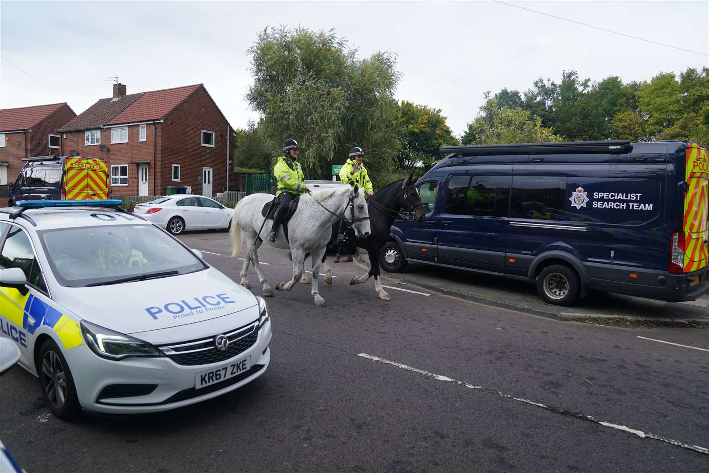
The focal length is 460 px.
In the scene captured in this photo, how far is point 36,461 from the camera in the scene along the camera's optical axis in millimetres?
3145

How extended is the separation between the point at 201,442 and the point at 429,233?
7.45 m

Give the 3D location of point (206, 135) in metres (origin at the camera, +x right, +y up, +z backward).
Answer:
(-11.93, 8.11, -36.81)

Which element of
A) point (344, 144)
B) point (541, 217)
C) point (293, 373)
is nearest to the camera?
point (293, 373)

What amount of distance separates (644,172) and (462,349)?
4316 millimetres

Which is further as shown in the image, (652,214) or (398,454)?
(652,214)

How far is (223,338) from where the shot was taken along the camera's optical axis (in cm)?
362

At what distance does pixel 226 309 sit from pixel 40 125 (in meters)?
48.4

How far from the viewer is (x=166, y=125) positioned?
108ft

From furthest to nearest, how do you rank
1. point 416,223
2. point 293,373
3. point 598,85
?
point 598,85
point 416,223
point 293,373

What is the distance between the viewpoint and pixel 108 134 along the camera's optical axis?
35562 mm

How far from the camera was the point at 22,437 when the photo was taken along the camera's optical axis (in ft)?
11.3

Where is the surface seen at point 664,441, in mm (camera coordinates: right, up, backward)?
(2533, -1677, -3729)

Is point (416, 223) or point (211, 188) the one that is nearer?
point (416, 223)

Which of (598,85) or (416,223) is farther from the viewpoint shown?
(598,85)

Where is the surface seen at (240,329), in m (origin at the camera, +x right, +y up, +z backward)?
(-0.95, -0.78, -3.82)

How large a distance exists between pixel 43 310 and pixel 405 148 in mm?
54226

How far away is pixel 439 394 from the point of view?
4.43 m

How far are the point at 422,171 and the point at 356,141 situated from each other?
22960mm

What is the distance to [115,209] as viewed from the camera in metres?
5.48

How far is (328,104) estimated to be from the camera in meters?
24.9

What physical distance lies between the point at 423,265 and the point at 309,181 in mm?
5775

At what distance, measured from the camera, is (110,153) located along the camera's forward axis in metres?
35.4
